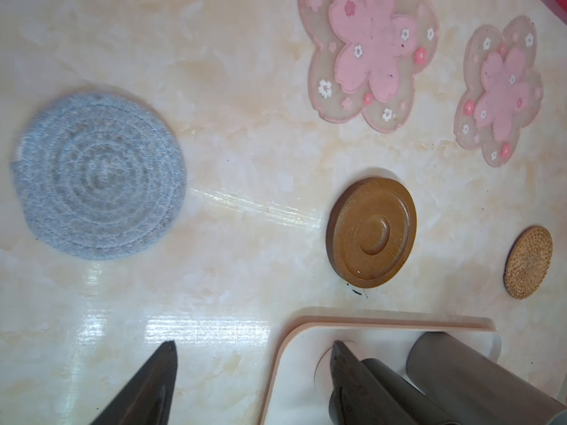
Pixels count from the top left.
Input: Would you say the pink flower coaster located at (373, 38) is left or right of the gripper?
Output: right
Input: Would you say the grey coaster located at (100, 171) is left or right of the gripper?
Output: left
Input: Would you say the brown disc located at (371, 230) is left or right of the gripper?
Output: right
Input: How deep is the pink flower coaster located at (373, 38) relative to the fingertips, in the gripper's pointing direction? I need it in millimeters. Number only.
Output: 202
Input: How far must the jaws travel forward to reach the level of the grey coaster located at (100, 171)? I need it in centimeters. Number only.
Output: 10.3
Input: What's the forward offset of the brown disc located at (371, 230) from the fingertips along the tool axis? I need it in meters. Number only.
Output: 0.155
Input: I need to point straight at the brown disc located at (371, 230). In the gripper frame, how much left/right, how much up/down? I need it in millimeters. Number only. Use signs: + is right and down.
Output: [125, 40]
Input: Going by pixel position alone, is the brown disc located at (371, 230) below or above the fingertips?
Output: above
